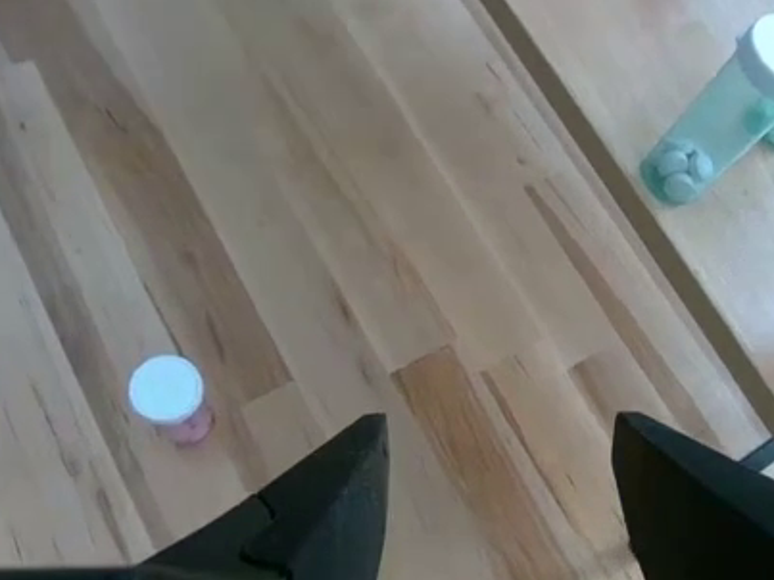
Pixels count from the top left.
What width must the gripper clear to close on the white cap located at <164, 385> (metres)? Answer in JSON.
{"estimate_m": 0.027}
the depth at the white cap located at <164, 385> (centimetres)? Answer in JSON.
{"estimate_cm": 23.9}
